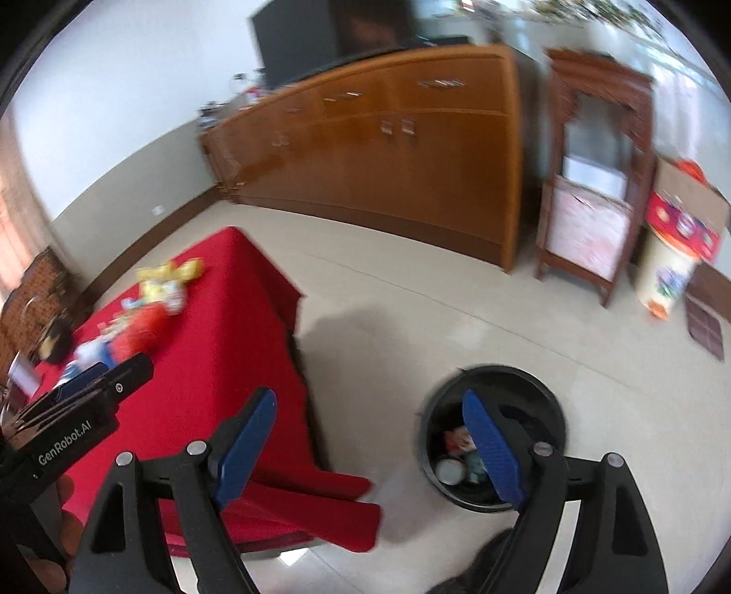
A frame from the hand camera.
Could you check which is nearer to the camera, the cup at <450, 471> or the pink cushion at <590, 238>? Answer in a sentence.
Of the pink cushion at <590, 238> and the cup at <450, 471>, the one nearer the lens is the cup.

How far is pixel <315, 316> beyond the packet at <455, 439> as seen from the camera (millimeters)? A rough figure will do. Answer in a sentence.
In this image, pixel <315, 316> is behind the packet at <455, 439> by roughly 463 mm.

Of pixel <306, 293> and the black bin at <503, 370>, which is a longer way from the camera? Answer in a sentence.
Of pixel <306, 293> and the black bin at <503, 370>, the one farther from the camera is pixel <306, 293>.

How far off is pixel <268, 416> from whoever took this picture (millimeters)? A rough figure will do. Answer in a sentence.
Along the camera's viewing axis, pixel <268, 416> is 103 mm out.

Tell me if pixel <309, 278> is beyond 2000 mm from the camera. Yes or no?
no

